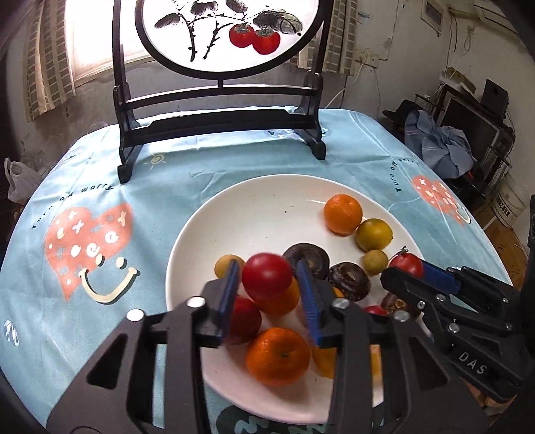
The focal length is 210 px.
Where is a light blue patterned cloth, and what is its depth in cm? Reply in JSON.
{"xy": [366, 154], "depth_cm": 37.0}
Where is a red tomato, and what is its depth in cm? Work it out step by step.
Location: (266, 274)
Opposite edges: (241, 276), (292, 276)
Size in pixels = 292 - 241 = 51 px
Physical size ≈ 2.8 cm
Depth = focal length · physical size / size in pixels = 210 · 2.8 / 51 = 11.5 cm
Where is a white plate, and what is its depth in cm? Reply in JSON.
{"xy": [272, 213], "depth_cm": 23.8}
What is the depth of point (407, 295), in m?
0.10
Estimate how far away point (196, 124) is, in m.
0.32
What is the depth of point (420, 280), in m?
0.10
